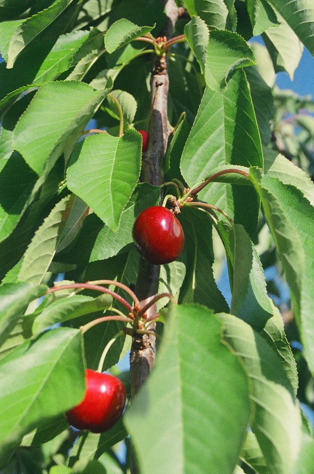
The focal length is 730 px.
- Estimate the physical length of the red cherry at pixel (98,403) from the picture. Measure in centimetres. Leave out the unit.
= 2.3
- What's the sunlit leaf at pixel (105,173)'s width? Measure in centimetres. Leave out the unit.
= 3.3
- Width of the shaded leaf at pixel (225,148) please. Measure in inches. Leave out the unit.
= 1.5
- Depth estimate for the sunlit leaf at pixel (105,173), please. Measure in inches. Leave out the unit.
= 12.0
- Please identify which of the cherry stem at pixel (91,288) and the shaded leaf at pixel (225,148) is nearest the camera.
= cherry stem
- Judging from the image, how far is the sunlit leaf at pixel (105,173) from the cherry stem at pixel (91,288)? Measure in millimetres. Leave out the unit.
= 48
